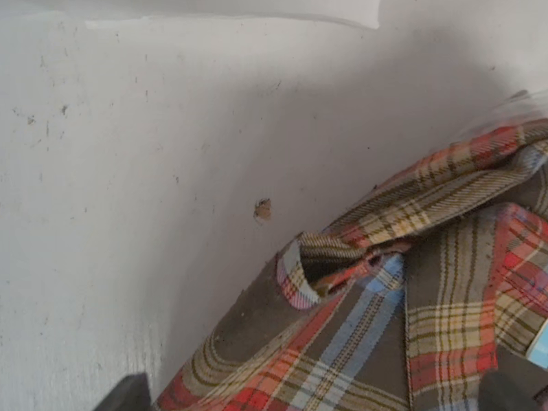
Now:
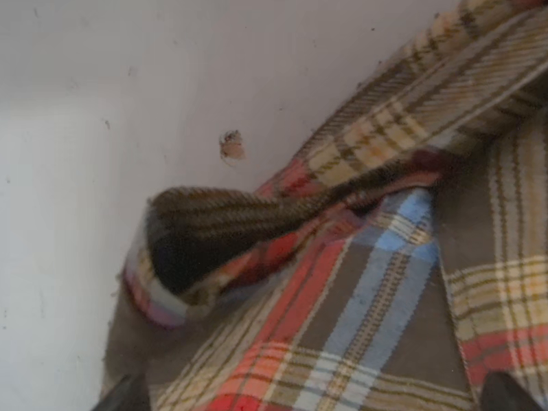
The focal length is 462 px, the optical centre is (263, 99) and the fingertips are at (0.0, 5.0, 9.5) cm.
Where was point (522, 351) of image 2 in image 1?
[442, 369]
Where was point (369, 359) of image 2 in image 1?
[347, 369]
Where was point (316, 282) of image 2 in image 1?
[329, 308]
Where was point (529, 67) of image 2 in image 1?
[482, 198]
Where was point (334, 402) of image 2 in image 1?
[318, 401]
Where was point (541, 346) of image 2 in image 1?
[453, 366]
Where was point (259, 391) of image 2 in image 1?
[270, 388]
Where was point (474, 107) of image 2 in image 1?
[455, 212]
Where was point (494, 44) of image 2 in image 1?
[467, 183]
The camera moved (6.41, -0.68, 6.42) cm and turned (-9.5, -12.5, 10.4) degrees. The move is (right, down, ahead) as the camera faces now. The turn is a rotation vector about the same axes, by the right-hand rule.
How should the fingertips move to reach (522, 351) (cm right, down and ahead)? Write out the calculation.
In image 1: (442, 369)
Lens distortion: small, but non-square pixels can throw off triangulation
Estimated depth ~ 12.3 cm
Right of the camera ~ 6.9 cm
Down from the camera ~ 6.3 cm
From the fingertips = (right, down, depth) - fingertips = (6.9, 6.3, 12.3) - (0.0, 5.0, 9.5) = (6.9, 1.3, 2.8) cm
Between the fingers? no
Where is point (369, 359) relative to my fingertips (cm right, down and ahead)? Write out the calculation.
In image 1: (347, 369)
Lens distortion: small
Corrected for the turn = (347, 369) rotated by (9.5, 12.5, -10.4) degrees = (488, 262)
Disparity in x = 488 - 369 = 119 px
Pixels from centre = 488 - 263 = 225 px
Depth = (focal length * move right - pixels from centre * move ahead) / disparity = (462 * 6.41 - 225 * 6.42) / 119 = (2961.42 - 1444.5) / 119 = 1516.92 / 119 = 12.7 cm
Right of the camera ~ 2.9 cm
Down from the camera ~ 6.6 cm
From the fingertips = (right, down, depth) - fingertips = (2.9, 6.6, 12.7) - (0.0, 5.0, 9.5) = (2.9, 1.6, 3.2) cm
Between the fingers? no
